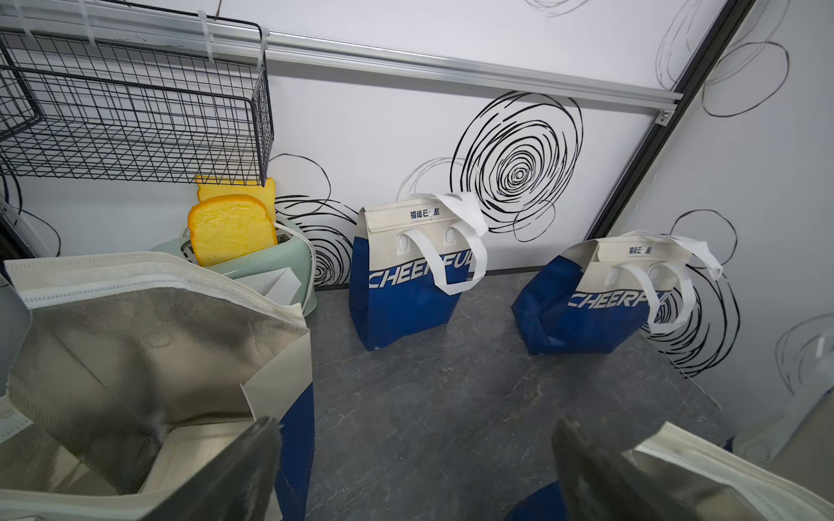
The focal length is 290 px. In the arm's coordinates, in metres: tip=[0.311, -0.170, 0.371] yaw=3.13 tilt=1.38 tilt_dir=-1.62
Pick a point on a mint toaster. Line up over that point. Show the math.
Mint toaster: at (266, 260)
Going straight down, the gripper lands: below the image
Offset right in the image ≈ -0.192 m
Offset up in the image ≈ 0.310 m
Image right, in the arm's axes = (cos(yaw), sin(yaw)) = (cos(3.13), sin(3.13)) = (-1.000, 0.012)
Image up, in the arm's axes = (-sin(yaw), cos(yaw)) = (-0.012, -1.000)
Move = offset right × image right + offset up × image up = -0.192 × (-1.000, 0.012) + 0.310 × (-0.012, -1.000) = (0.188, -0.312) m
Target = tip + move = (0.311, -0.170) + (0.188, -0.312) = (0.499, -0.482) m
Distance to move = √(0.188² + (-0.312)²) = 0.364 m
Lined up already (within 0.02 m)? 0.364 ≥ 0.02, so no
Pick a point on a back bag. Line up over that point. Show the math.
Back bag: at (406, 275)
Going straight down, the gripper lands: below the image
Offset right in the image ≈ 0.024 m
Offset up in the image ≈ 0.307 m
Image right, in the arm's axes = (cos(yaw), sin(yaw)) = (cos(3.13), sin(3.13)) = (-1.000, 0.012)
Image up, in the arm's axes = (-sin(yaw), cos(yaw)) = (-0.012, -1.000)
Move = offset right × image right + offset up × image up = 0.024 × (-1.000, 0.012) + 0.307 × (-0.012, -1.000) = (-0.028, -0.307) m
Target = tip + move = (0.311, -0.170) + (-0.028, -0.307) = (0.283, -0.477) m
Distance to move = √((-0.028)² + (-0.307)²) = 0.308 m
Lined up already (within 0.02 m)? 0.308 ≥ 0.02, so no
